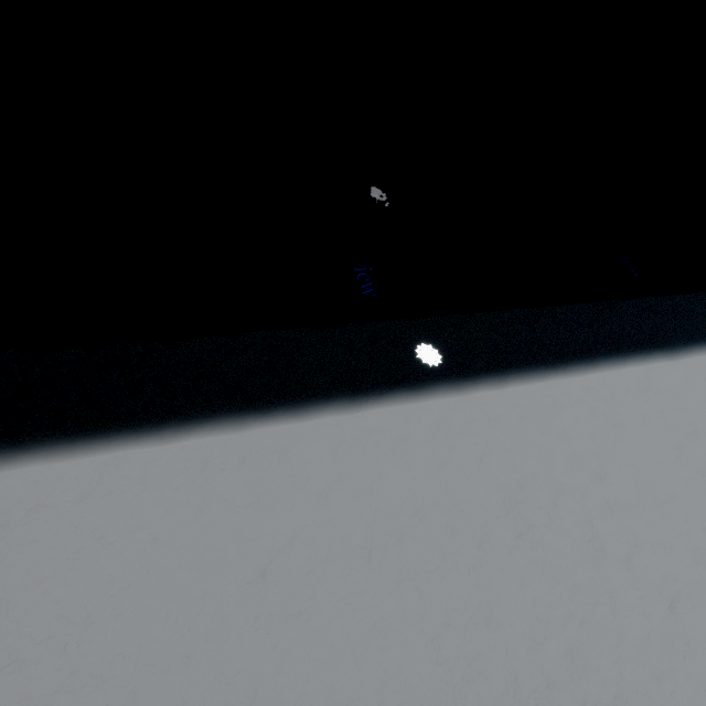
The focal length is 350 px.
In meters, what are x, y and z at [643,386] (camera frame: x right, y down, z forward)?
(2.06, 0.24, 2.50)

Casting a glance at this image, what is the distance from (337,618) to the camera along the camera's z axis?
149 cm

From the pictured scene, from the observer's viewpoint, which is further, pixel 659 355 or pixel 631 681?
pixel 659 355

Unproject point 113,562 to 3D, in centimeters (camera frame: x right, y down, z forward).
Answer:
(-98, 85, 144)

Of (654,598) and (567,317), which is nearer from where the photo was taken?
(654,598)

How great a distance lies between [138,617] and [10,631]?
1.38 ft

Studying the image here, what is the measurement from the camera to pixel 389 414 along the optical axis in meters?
1.99

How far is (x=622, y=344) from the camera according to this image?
2.68 meters

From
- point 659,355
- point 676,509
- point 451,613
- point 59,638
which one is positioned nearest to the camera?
point 59,638

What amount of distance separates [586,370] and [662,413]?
561 millimetres

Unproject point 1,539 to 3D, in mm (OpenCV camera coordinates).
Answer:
(-1391, 740, 1397)

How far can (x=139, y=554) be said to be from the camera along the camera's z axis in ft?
4.77

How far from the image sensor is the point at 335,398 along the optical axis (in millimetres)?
1981

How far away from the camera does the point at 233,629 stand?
55.2 inches

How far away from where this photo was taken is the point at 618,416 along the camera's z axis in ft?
7.62

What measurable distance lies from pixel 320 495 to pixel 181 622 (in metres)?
0.71

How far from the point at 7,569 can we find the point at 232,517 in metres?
0.82

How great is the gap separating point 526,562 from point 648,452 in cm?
117

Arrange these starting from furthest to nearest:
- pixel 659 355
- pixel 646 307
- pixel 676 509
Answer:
pixel 646 307 > pixel 659 355 > pixel 676 509

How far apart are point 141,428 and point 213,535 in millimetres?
623

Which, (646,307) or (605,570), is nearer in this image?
(605,570)

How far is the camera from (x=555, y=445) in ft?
6.91

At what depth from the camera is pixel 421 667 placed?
1451 millimetres
